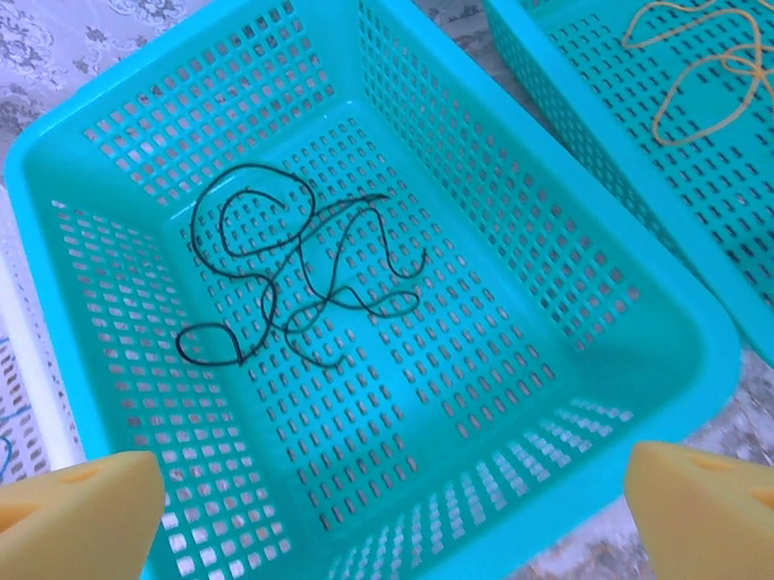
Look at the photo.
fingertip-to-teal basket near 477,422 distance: 202 mm.
